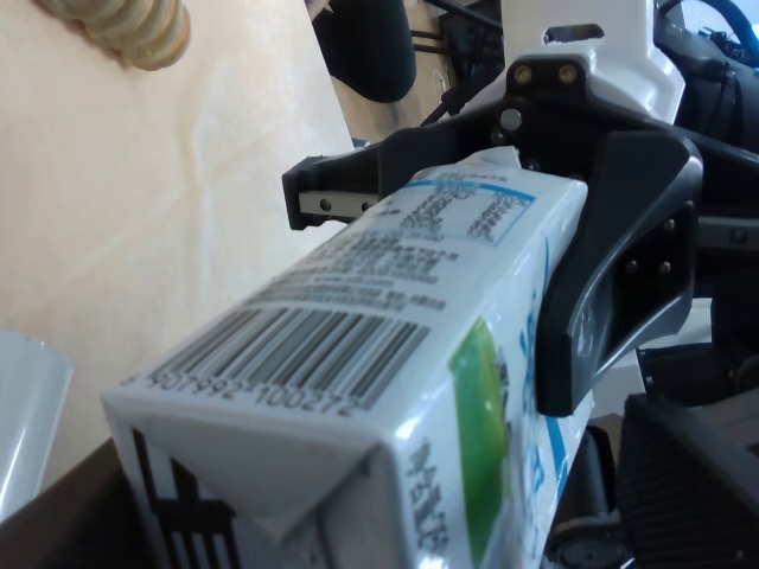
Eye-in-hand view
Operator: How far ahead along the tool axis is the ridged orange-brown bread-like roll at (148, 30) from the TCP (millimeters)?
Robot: roughly 318 mm
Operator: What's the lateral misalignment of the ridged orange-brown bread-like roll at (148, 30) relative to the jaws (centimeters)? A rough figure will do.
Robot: left by 13 cm
